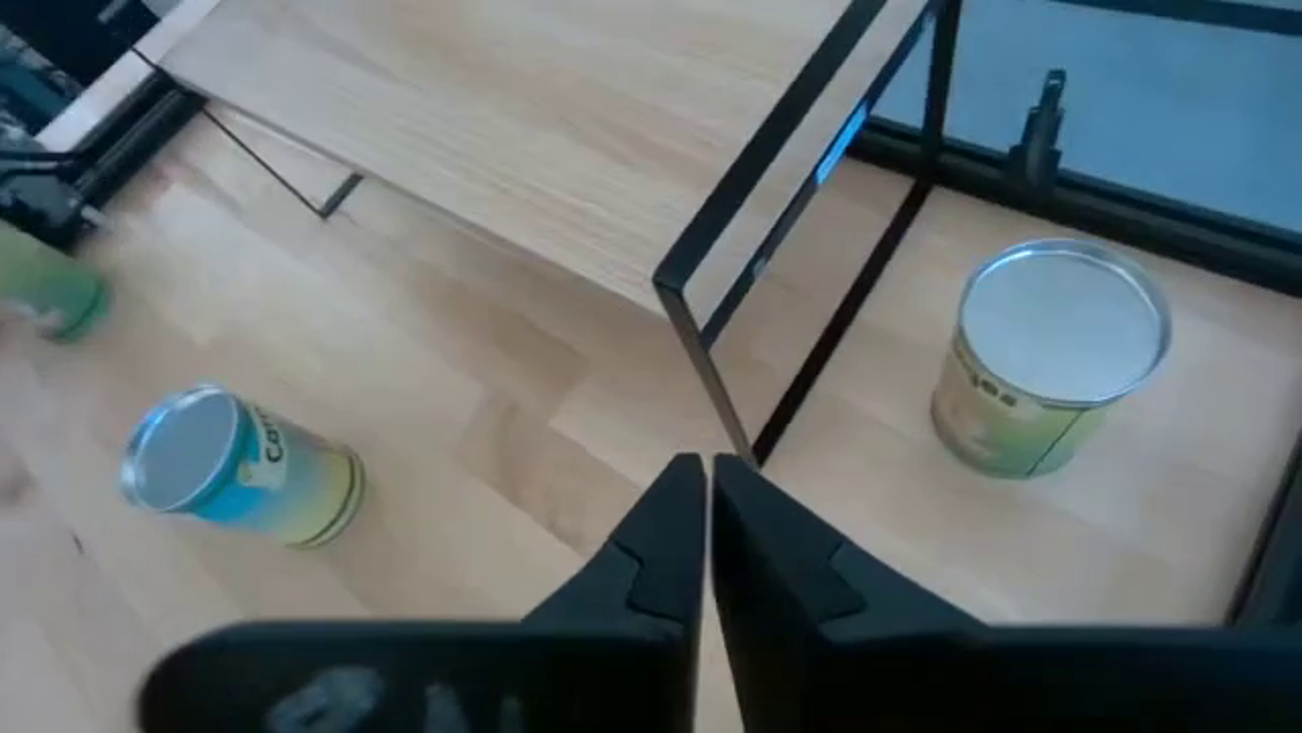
Operator: For the central yellow-green silver-topped can @ (241,473), is its width over 10 cm? Yes or no?
Robot: No
Operator: What's the z-distance of the central yellow-green silver-topped can @ (241,473) from the camera? No need to be exact.
Robot: 32 cm
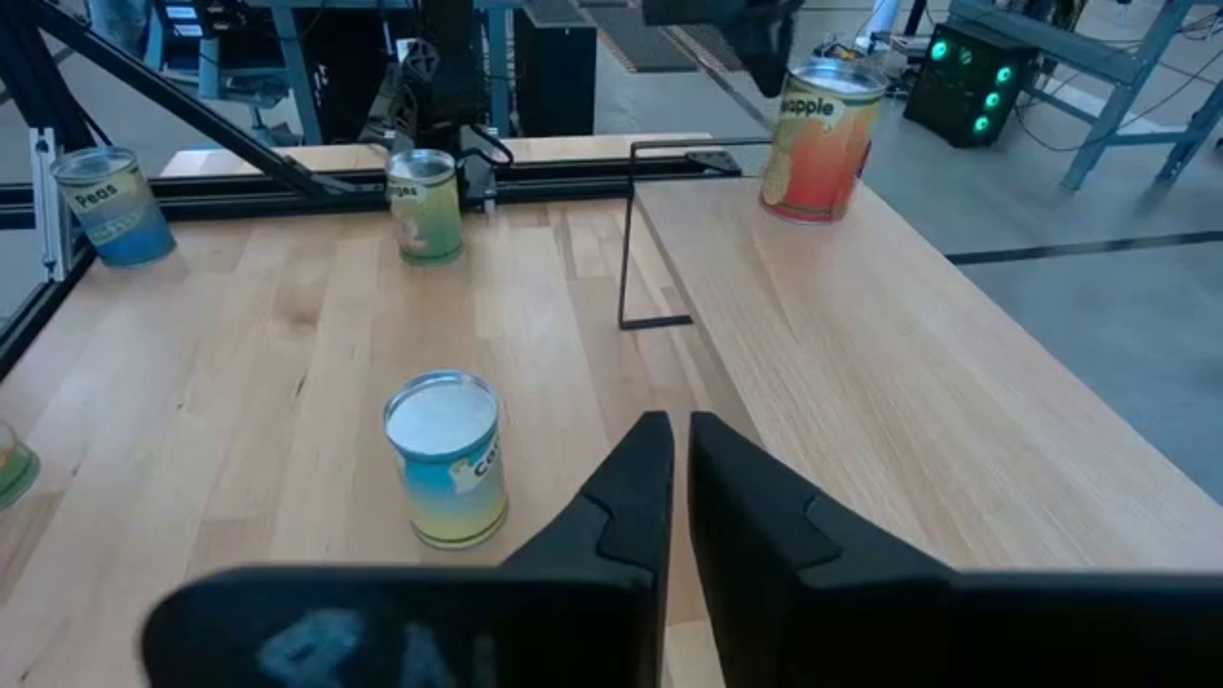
Operator: For the red-and-yellow can @ (822,140), is its width over 4 cm? Yes or no?
Robot: Yes
Operator: What's the z-distance of the red-and-yellow can @ (822,140) from the camera? No need to be exact.
Robot: 44 cm
